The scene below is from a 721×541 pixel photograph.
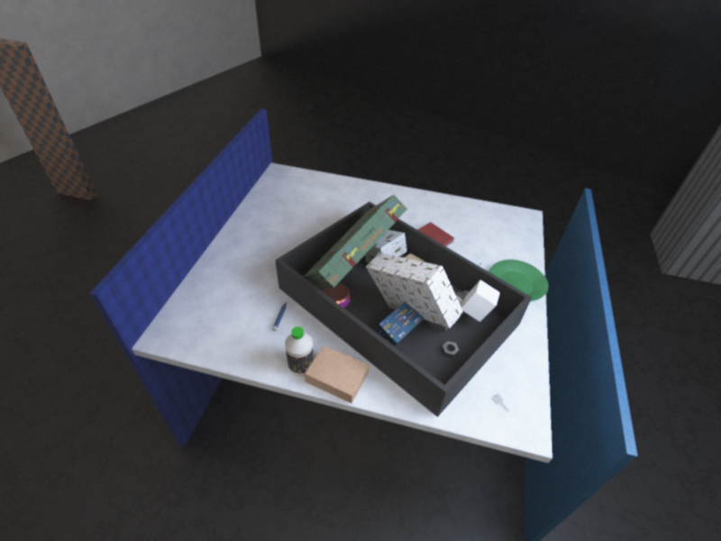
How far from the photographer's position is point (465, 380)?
3.651ft

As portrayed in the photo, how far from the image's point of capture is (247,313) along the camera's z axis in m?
1.302

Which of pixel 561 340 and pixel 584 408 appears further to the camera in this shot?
pixel 561 340

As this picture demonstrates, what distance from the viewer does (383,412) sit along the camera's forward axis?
1100 millimetres

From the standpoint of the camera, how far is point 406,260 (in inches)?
46.52

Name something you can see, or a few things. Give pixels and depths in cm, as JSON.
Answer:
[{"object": "box", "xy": [387, 245], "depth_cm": 137.4}, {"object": "block", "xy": [480, 300], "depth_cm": 120.3}, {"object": "nut", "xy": [448, 353], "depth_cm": 120.1}]

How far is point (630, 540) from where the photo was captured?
1.462 meters

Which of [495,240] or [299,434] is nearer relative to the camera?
[495,240]

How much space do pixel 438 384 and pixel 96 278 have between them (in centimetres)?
187.5

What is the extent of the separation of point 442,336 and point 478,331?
0.354 feet

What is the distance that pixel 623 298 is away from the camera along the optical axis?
2.214 metres

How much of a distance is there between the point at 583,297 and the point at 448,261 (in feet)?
1.415

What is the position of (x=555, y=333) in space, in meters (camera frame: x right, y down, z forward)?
(0.687, 0.221, 1.586)

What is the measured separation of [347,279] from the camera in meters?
1.404

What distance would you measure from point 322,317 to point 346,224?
0.340 metres

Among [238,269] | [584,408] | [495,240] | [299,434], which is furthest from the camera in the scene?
[299,434]

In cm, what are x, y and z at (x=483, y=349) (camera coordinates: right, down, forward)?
(29.9, 19.2, 109.6)

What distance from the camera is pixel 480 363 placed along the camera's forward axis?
1.157 meters
